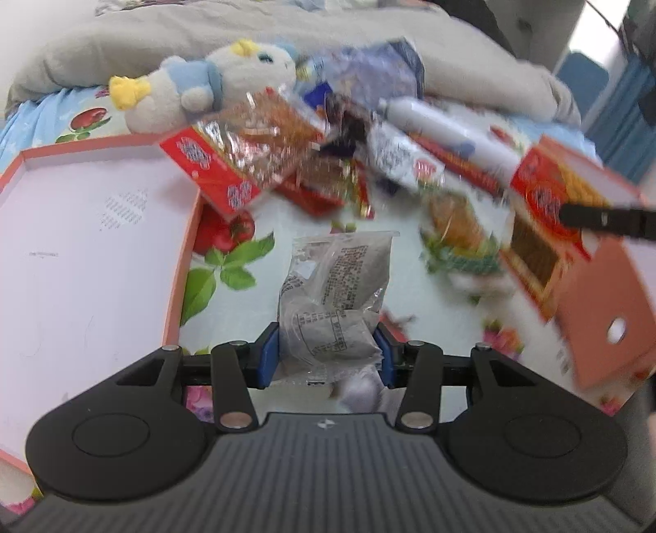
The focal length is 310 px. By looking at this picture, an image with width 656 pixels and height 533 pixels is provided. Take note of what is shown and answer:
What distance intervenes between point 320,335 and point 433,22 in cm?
93.0

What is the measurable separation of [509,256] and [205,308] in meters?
0.25

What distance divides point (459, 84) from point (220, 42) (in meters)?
0.49

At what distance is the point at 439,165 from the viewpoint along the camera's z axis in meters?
0.36

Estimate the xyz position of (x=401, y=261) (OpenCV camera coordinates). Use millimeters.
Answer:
(69, 4, 280)

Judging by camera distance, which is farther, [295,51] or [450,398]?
[295,51]

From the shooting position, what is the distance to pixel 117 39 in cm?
35.0

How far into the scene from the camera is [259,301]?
22.8 centimetres

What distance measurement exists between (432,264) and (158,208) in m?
0.27

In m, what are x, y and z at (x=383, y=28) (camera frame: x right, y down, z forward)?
(0.140, -0.565, 0.594)

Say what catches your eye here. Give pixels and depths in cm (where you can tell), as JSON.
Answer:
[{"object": "shallow pink tray", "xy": [181, 262], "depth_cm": 20.0}, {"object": "crumpled grey snack packet", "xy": [336, 295], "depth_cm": 14.5}, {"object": "flowered sheet", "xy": [402, 262], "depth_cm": 28.0}, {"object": "pink box", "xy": [595, 287]}, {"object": "plush toy", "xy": [197, 86], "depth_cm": 28.2}]

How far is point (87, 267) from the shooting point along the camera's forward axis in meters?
0.21

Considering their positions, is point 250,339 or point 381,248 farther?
point 250,339

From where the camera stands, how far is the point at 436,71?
51.9 cm

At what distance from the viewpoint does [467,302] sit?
265 millimetres

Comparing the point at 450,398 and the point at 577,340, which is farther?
the point at 577,340

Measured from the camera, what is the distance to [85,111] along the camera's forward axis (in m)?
0.35

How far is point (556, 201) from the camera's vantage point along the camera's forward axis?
17.4cm
